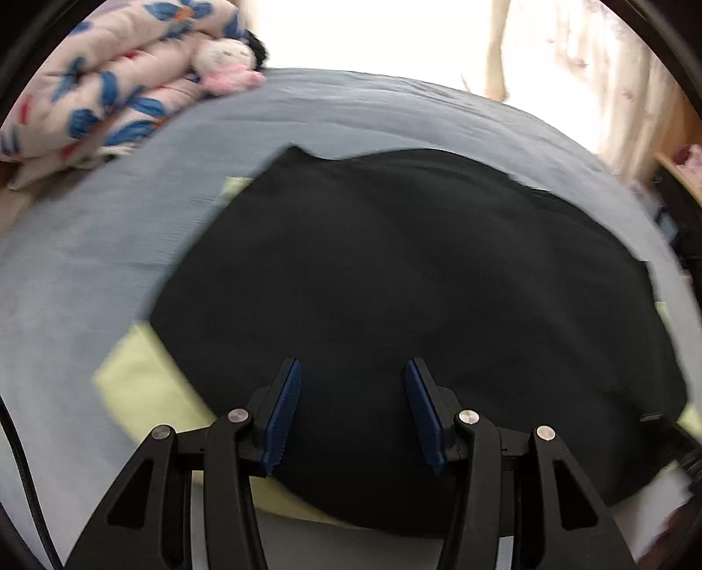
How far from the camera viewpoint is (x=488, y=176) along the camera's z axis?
0.220 meters

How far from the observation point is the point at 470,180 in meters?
0.210

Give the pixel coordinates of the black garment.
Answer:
[417, 272]

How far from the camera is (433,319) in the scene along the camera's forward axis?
0.456 ft

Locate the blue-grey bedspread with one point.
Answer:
(88, 246)

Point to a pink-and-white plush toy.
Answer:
(226, 64)

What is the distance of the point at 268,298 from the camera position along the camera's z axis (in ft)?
0.484

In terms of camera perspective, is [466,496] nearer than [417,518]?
Yes

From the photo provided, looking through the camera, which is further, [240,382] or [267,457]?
[240,382]

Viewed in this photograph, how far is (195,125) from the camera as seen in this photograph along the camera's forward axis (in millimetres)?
377

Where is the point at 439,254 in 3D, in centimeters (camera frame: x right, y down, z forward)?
(5.6, -2.6, 16.2)

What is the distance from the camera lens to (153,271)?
0.171m

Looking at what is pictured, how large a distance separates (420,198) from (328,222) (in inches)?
2.84

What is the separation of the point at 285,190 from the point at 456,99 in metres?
0.721

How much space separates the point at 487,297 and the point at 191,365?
0.169 m

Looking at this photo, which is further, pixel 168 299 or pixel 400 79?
pixel 400 79

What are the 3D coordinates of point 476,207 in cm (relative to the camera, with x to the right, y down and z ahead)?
(9.9, -6.9, 18.6)

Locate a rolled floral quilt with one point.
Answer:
(110, 94)

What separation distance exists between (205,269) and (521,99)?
4.076 ft

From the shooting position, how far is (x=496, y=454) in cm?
5.5

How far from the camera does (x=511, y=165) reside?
340 mm
